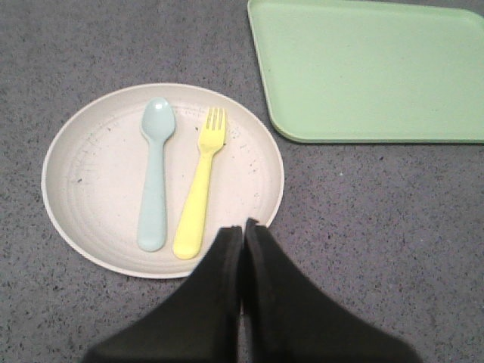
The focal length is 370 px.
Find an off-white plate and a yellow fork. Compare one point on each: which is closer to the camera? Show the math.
Off-white plate: pixel (94, 164), depth ≈ 33.5 cm
Yellow fork: pixel (187, 243), depth ≈ 29.5 cm
Depths: 29.5 < 33.5
Closer: yellow fork
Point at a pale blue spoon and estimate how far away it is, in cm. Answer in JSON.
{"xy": [159, 117], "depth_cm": 36.3}
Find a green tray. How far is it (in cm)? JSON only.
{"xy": [355, 71], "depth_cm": 45.8}
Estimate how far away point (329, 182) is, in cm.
36.0
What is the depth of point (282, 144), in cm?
38.3
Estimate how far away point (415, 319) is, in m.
0.292
